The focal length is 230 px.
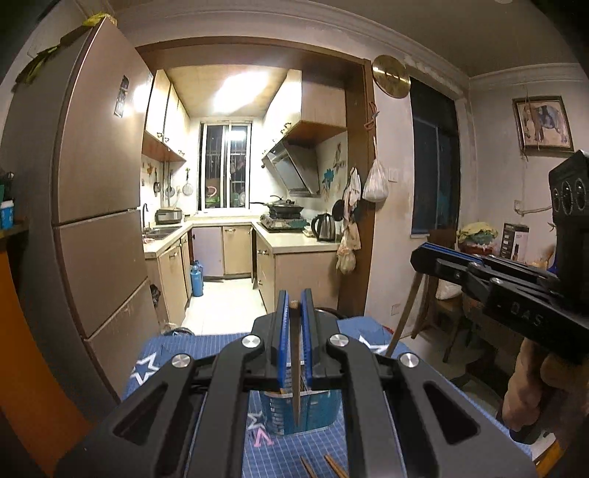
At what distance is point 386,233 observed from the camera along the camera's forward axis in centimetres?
140.0

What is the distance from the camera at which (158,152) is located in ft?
6.541

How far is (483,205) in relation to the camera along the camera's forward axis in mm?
1601

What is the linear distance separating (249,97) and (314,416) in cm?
284.8

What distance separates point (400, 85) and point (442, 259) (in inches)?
67.15

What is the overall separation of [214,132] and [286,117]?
5.811 ft

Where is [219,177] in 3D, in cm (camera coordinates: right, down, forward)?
(-113.8, -99.1, 313.8)

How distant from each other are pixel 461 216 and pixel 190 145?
3487 mm

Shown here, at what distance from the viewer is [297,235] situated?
1.932 meters

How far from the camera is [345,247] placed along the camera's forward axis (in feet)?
4.655

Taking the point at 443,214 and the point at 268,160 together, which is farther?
the point at 268,160

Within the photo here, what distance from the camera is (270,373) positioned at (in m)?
0.066

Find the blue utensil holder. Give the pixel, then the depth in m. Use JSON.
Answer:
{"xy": [320, 412], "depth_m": 0.311}

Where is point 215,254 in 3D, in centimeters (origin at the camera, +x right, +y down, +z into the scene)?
(-103.8, 14.8, 279.2)

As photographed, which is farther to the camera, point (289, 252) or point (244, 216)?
point (244, 216)

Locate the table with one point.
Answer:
(155, 368)

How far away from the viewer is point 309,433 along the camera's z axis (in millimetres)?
313

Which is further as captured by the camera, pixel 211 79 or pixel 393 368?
pixel 211 79

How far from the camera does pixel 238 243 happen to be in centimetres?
282.1
